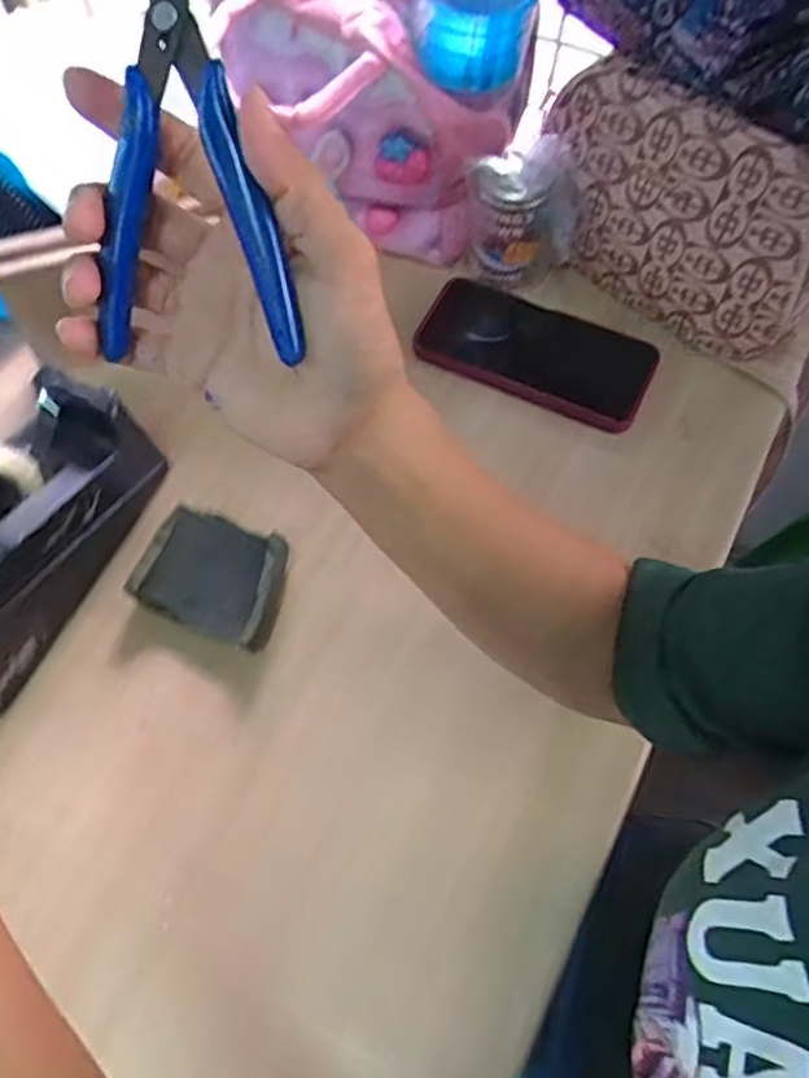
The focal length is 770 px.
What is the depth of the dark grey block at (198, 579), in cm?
47.9
